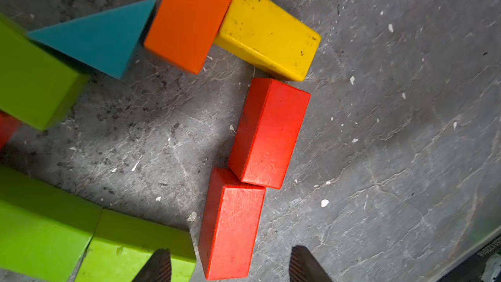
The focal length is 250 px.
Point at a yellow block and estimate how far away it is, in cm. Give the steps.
Location: (263, 35)
Opposite edges: (227, 12), (313, 59)
Size in pixels = √((313 − 227)² + (59 − 12)²) = 98 px
Real size ≈ 5.7 cm
Distance from the camera = focal length × real size / size in pixels = 250 × 5.7 / 98 = 14.5 cm
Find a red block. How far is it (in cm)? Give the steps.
Location: (234, 199)
Opposite edges: (218, 279), (239, 180)
Size in pixels = √((239 − 218)² + (279 − 180)²) = 101 px
Real size ≈ 6.1 cm
Distance from the camera = focal length × real size / size in pixels = 250 × 6.1 / 101 = 15.1 cm
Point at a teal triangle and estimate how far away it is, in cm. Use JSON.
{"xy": [100, 38], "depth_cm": 11.0}
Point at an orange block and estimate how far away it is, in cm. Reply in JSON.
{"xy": [195, 3], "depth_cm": 11.9}
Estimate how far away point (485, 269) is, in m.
0.288
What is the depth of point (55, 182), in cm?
14.2
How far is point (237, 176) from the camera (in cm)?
15.2
